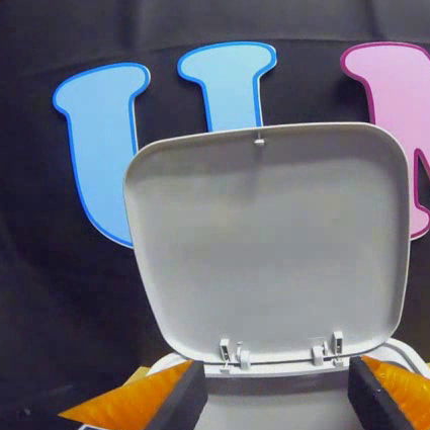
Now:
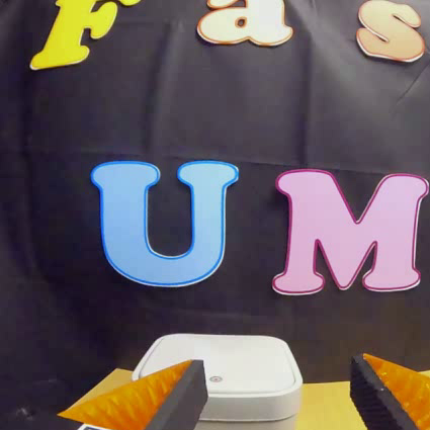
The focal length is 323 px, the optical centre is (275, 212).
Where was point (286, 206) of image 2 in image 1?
[362, 98]
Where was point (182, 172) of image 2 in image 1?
[185, 64]
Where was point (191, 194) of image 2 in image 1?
[202, 94]
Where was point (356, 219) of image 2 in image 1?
out of view
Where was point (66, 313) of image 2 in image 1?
[60, 303]
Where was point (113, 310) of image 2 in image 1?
[121, 295]
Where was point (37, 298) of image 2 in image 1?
[24, 288]
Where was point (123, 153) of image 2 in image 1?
[95, 58]
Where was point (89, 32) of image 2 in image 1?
out of view
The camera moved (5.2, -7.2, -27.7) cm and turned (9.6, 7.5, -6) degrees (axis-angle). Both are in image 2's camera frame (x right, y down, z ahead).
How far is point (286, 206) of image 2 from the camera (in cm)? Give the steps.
Match in image 1: (362, 98)
Lens distortion: too large to triangulate
Depth ~ 71.4 cm
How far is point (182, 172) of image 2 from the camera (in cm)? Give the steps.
Match in image 1: (185, 64)
Lens distortion: too large to triangulate
Depth ~ 67.7 cm
